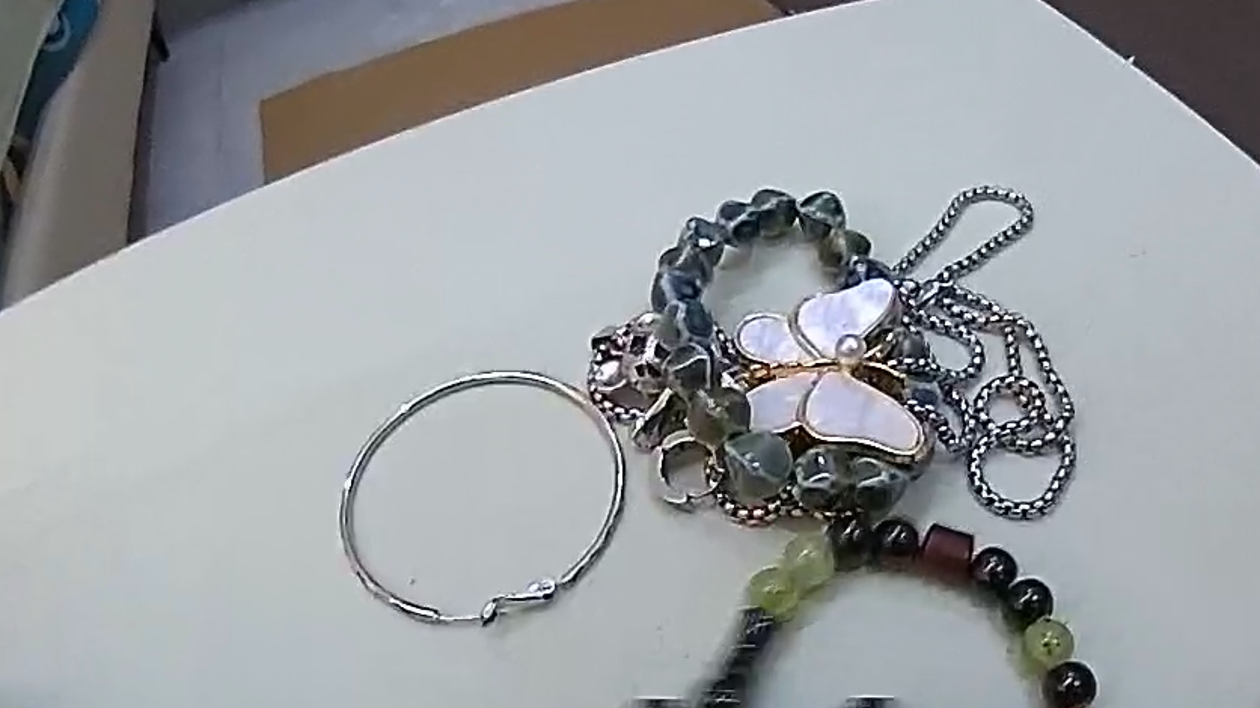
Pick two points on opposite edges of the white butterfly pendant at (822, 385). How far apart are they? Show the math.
Real size ~ 2.4 cm
Endpoints: (750, 402), (894, 370)
Apparent size = sqrt((894 - 750)**2 + (402 - 370)**2) = 148 px
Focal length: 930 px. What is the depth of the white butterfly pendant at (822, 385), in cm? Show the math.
Distance = focal length * real size / apparent size = 930 * 2.4 / 148 = 15.1 cm
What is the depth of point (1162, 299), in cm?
17.2
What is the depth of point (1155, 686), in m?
0.128
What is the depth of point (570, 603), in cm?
13.9
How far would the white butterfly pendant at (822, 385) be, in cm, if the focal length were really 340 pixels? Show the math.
Distance = focal length * real size / apparent size = 340 * 2.4 / 148 = 5.5 cm
